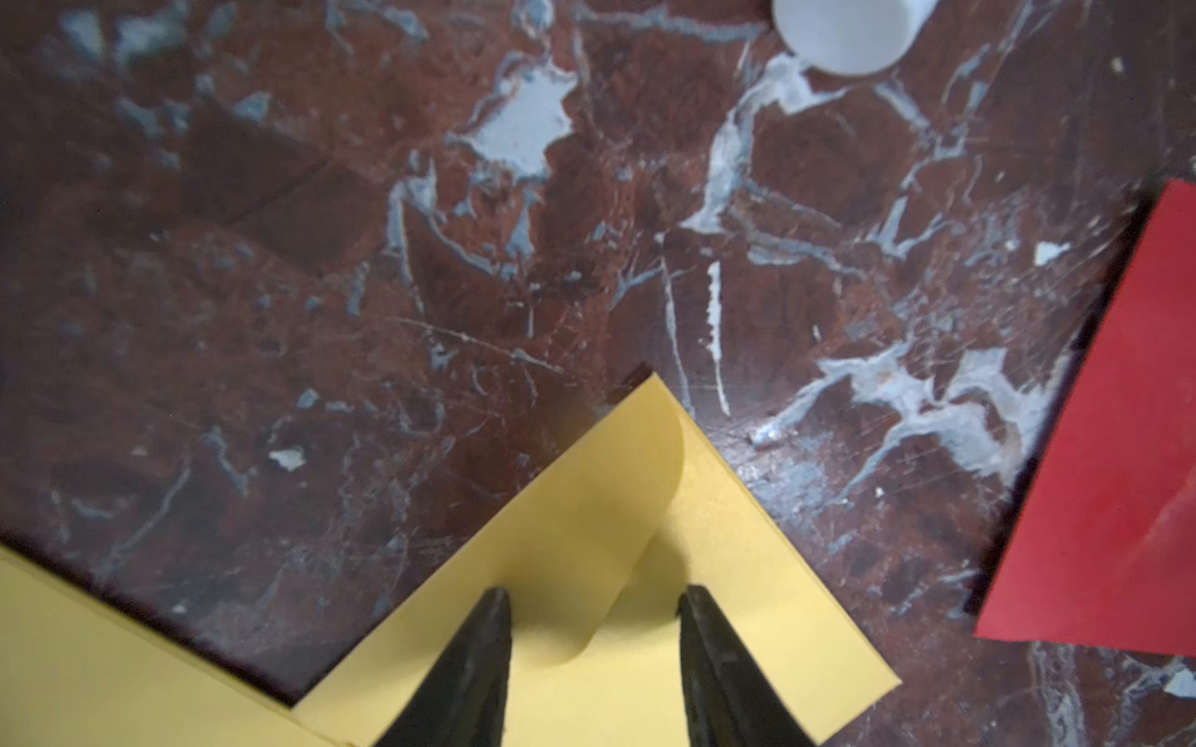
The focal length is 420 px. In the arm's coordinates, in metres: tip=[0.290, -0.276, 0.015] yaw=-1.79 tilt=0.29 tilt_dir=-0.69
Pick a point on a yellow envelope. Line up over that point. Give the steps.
Yellow envelope: pixel (711, 548)
Spot straight below the gripper: (593, 599)
Error right in the image ≈ 0.027 m
Error up in the image ≈ 0.010 m
Image right, in the arm's axes = (cos(yaw), sin(yaw)) = (cos(-1.79), sin(-1.79)) = (-0.217, -0.976)
Image up, in the arm's axes = (-sin(yaw), cos(yaw)) = (0.976, -0.217)
Move = error right · image right + error up · image up = 0.027 · (-0.217, -0.976) + 0.010 · (0.976, -0.217) = (0.004, -0.029) m
Goal = tip + move = (0.290, -0.276) + (0.004, -0.029) = (0.294, -0.305) m
Length of the move = √(0.004² + (-0.029)²) = 0.029 m
Lined up already (within 0.02 m)? 0.029 ≥ 0.02, so no
